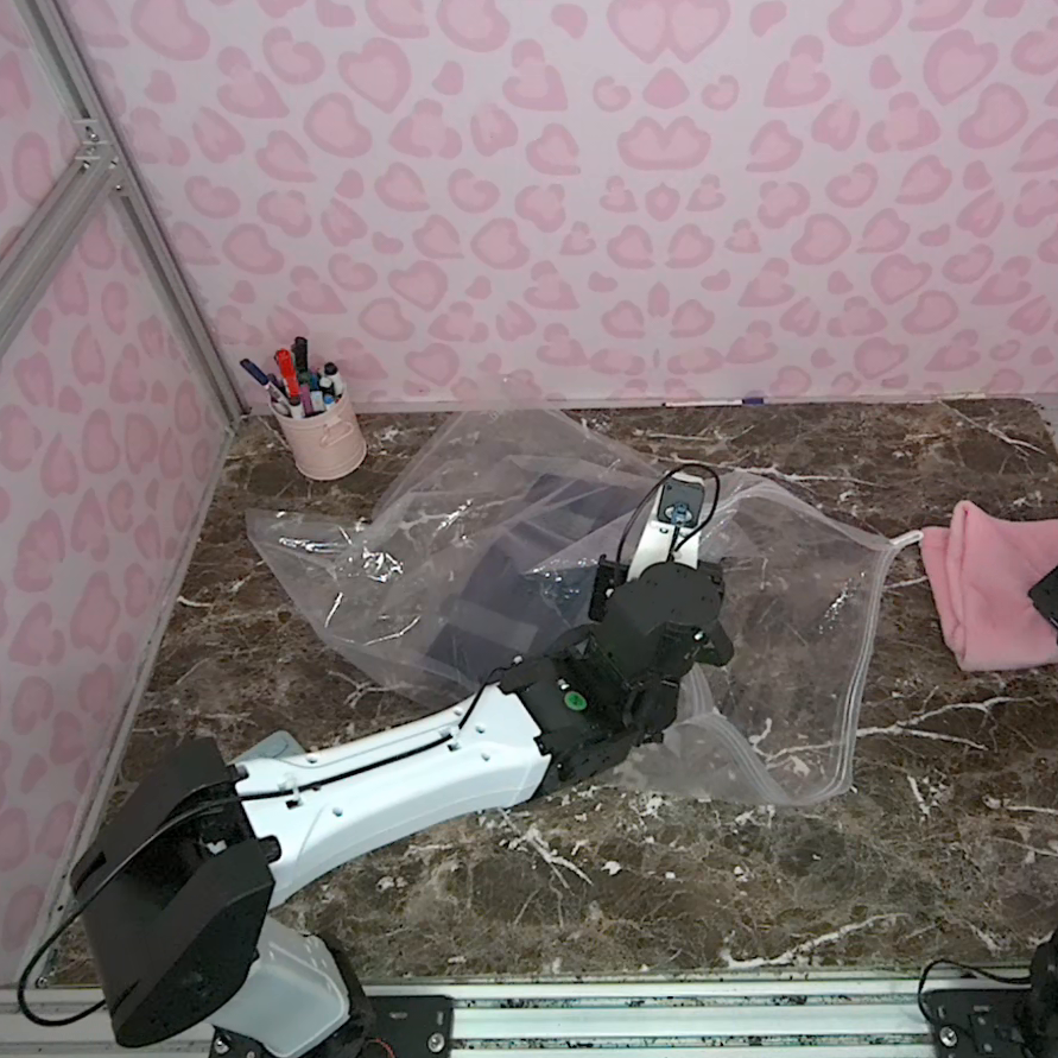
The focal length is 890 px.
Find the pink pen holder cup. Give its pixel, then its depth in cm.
(333, 442), 110.4 cm
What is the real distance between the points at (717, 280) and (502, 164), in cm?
30.4
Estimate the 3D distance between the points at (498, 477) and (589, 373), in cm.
22.8
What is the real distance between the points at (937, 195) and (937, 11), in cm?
20.9
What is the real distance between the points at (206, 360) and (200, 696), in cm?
45.5
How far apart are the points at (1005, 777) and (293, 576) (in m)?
0.77
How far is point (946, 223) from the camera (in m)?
1.06
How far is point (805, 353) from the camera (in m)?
1.22
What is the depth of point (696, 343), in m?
1.20
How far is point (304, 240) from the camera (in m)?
1.07
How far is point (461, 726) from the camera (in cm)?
53.1
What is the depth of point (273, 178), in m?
1.01
